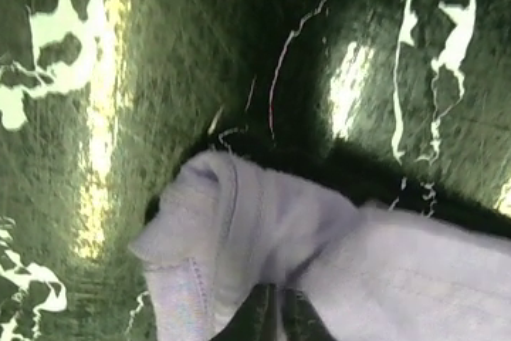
Input: Is the cloth at pixel column 470, row 324 to the gripper's left or to its right?
Output: right
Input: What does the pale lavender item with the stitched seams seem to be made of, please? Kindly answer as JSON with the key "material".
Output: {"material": "fabric"}
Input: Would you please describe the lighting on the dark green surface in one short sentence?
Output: Bright light is reflecting off the surface, leaving several shiny glare patches.
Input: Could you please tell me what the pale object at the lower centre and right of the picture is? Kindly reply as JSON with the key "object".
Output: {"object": "a folded or crumpled piece of cloth"}
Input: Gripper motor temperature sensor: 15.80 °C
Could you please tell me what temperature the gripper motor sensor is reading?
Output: 15.80 °C
